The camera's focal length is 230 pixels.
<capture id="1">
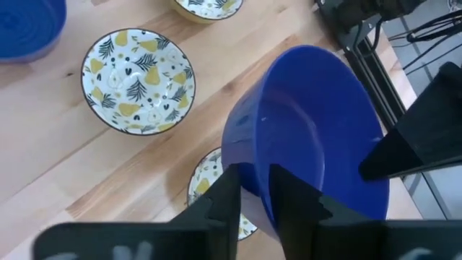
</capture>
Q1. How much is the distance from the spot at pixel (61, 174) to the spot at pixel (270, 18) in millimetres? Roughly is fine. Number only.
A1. 401

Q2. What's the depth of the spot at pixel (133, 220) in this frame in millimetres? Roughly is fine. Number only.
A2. 288

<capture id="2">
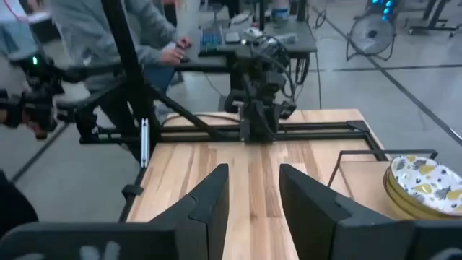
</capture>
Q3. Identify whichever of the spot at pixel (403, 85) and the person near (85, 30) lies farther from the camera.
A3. spot at pixel (403, 85)

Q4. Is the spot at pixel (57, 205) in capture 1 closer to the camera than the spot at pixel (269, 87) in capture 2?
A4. Yes.

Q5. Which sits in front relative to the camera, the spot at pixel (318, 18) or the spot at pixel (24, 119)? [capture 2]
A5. spot at pixel (24, 119)

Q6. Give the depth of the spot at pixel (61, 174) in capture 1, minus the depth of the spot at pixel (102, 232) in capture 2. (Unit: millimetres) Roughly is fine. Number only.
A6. 223

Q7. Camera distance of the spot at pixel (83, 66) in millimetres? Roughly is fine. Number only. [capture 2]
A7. 921

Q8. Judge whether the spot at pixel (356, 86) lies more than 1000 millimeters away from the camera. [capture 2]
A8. Yes.

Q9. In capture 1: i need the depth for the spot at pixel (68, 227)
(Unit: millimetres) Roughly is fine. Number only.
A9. 36

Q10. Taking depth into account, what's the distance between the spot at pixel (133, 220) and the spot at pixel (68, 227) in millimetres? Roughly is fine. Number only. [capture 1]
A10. 287

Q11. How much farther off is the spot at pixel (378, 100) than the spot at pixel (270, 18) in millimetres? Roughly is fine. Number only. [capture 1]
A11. 108

